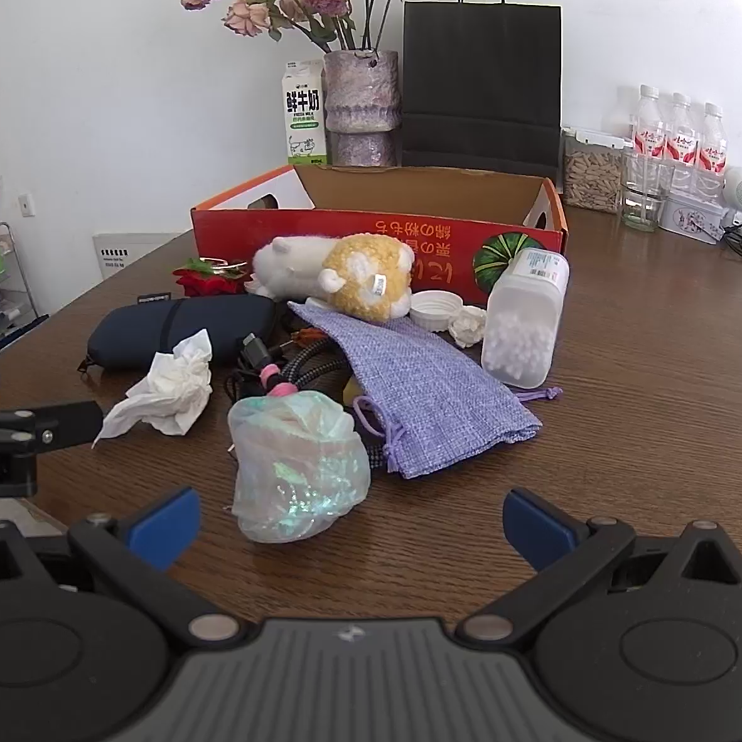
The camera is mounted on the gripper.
From this photo, how wide is the shiny plastic bag at (299, 467)? A rough figure will do. -> The real-world width of the shiny plastic bag at (299, 467) is close to 5 centimetres.
